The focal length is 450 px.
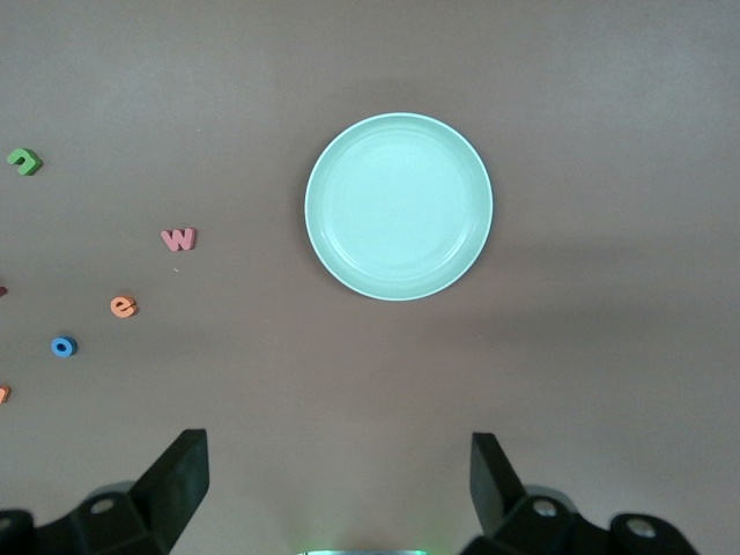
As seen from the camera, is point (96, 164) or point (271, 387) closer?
point (96, 164)

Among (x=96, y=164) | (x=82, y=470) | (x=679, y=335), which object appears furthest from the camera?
(x=82, y=470)

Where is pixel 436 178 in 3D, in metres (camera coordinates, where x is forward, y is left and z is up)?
(0.483, -0.069, 0.109)

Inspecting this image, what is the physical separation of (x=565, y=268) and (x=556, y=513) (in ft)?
1.498

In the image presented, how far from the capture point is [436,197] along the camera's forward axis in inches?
19.22

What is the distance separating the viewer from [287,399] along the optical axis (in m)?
0.564

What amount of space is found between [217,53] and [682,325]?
609 millimetres

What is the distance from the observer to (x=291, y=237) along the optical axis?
0.506 meters

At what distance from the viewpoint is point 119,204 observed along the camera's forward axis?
0.497 metres

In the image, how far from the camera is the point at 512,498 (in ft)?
0.371

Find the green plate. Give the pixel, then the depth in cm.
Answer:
(399, 207), 49.2 cm

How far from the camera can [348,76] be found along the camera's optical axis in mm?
460

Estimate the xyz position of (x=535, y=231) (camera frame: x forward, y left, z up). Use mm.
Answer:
(503, -184, 54)

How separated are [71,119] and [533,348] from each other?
0.580 meters

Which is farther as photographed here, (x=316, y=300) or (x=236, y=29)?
(x=316, y=300)

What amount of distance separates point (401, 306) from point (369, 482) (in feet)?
0.833

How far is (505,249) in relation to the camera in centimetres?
50.9

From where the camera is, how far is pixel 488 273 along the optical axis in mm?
517
